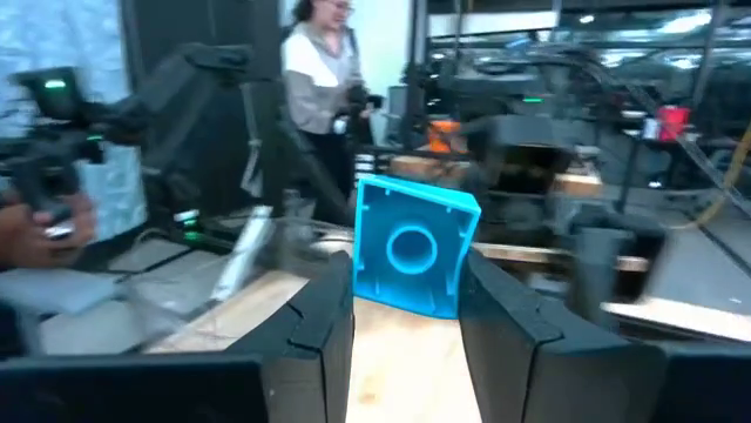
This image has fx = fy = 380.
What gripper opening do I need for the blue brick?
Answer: Close to 0.029 metres.
